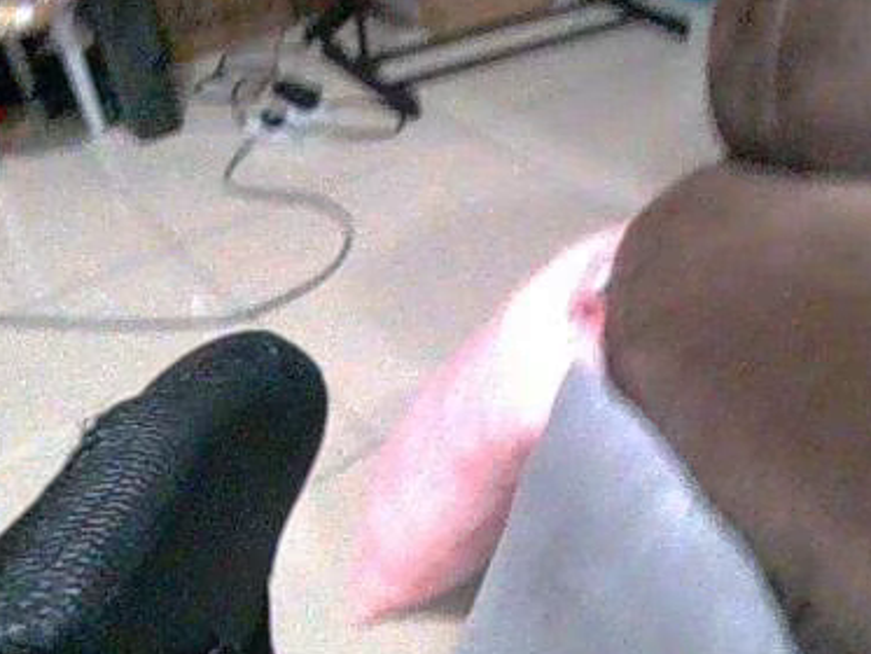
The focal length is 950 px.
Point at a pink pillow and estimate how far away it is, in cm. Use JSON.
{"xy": [475, 428], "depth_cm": 80.8}
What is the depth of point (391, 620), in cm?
93.6
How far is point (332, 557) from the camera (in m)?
1.00
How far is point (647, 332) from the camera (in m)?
0.68
